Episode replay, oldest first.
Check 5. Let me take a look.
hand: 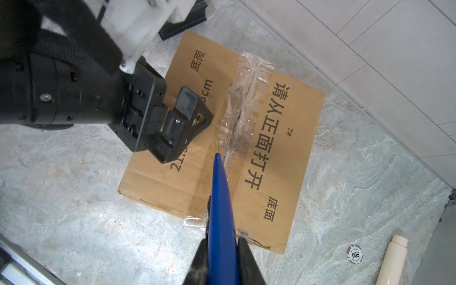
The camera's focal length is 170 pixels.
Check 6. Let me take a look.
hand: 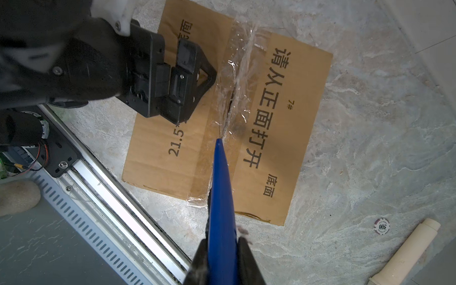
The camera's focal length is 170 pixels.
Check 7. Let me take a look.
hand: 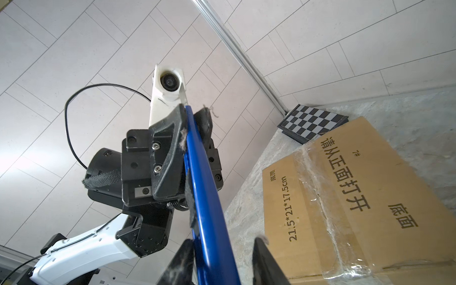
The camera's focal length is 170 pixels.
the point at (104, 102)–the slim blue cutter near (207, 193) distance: 27 in
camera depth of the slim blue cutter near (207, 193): 3 in
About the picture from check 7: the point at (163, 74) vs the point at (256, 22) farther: the point at (256, 22)
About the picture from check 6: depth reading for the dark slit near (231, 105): 8 in
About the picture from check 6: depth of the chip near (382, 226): 17 in
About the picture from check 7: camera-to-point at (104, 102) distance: 23 in
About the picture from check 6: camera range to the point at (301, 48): 8 in
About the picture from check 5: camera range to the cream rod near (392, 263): 16 in
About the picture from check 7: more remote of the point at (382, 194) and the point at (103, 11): the point at (103, 11)
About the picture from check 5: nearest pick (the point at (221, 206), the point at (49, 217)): the point at (221, 206)
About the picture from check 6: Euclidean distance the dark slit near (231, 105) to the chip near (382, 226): 20 in
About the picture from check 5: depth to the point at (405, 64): 15 in
